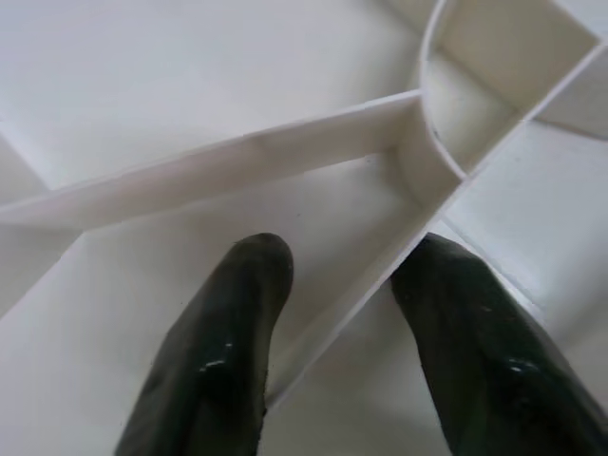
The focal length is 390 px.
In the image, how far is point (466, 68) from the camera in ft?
0.402

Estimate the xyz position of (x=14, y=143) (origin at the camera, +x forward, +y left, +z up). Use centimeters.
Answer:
(12.7, 9.7, 2.7)

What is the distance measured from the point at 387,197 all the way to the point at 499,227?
0.107ft

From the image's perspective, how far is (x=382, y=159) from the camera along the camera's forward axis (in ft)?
0.383

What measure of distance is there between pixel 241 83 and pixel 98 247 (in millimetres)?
69

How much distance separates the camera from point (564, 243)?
0.351ft

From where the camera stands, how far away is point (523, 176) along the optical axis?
0.110 metres

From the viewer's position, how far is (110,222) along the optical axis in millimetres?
120

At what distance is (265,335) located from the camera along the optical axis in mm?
71

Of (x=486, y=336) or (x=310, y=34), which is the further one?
(x=310, y=34)

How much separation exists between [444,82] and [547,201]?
0.156 feet

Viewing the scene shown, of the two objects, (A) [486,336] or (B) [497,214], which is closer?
(A) [486,336]

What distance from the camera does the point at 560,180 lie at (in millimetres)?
109

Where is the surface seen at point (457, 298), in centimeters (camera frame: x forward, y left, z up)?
(6.6, -2.6, -1.2)

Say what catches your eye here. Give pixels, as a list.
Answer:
- rib (361,284)

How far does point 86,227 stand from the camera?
0.120 m
